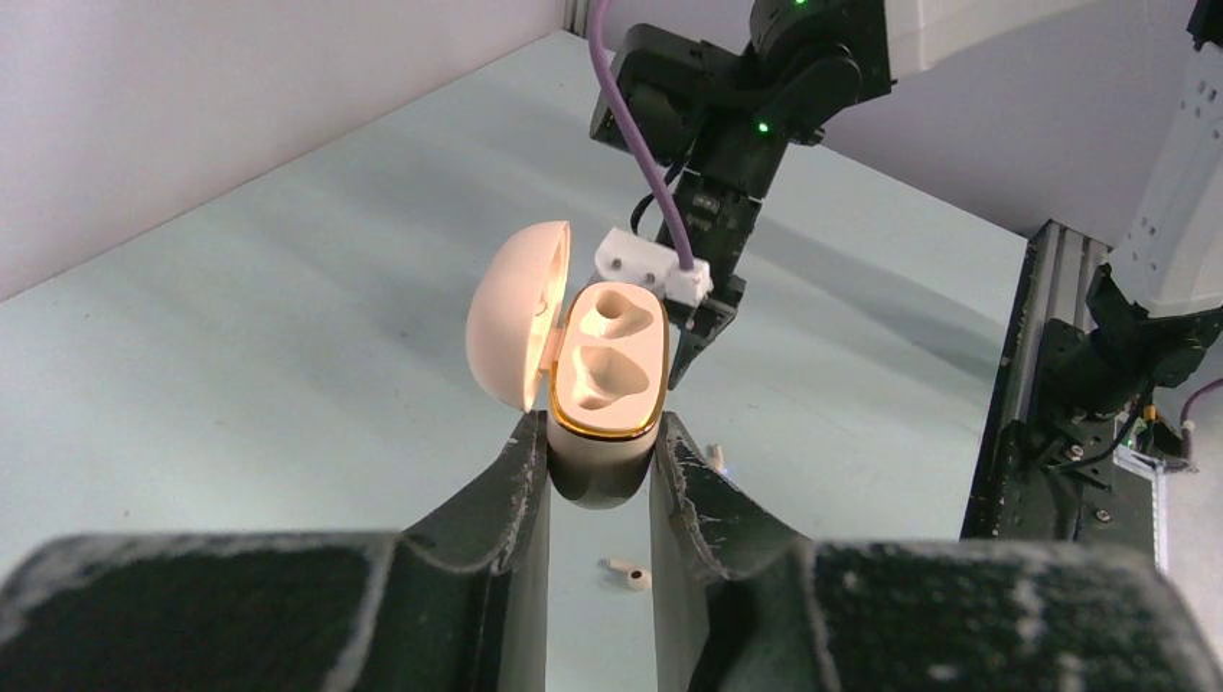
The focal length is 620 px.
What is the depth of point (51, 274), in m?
0.498
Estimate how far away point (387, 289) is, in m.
0.542
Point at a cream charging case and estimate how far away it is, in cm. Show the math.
Location: (600, 352)
Edges: (500, 250), (649, 450)
Span in pixels = sqrt((649 - 500)^2 + (450 - 250)^2) = 249 px
Physical span ≈ 5.2 cm
Distance from the camera = focal length * physical span / span in pixels = 620 * 5.2 / 249 = 12.9 cm
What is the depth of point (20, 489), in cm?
38.6
